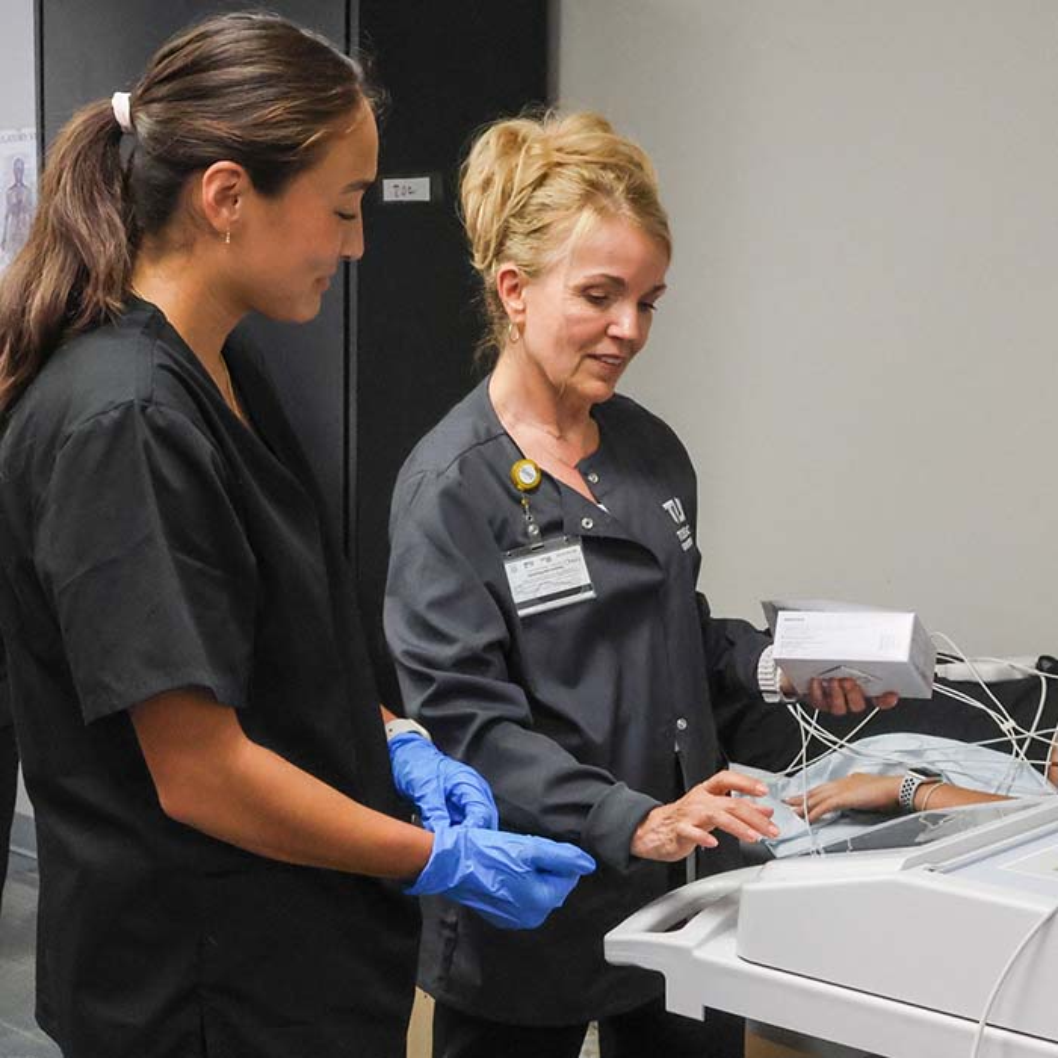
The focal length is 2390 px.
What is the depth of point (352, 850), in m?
1.701
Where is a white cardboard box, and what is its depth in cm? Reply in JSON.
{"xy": [856, 650], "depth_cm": 194.6}
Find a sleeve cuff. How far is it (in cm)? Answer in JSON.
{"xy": [615, 824], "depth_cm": 190.7}
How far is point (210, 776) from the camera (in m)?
1.640
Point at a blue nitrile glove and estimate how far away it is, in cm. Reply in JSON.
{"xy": [502, 874], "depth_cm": 180.9}
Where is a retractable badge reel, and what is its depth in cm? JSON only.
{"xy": [543, 558], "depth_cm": 203.3}
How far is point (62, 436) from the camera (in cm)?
162.9
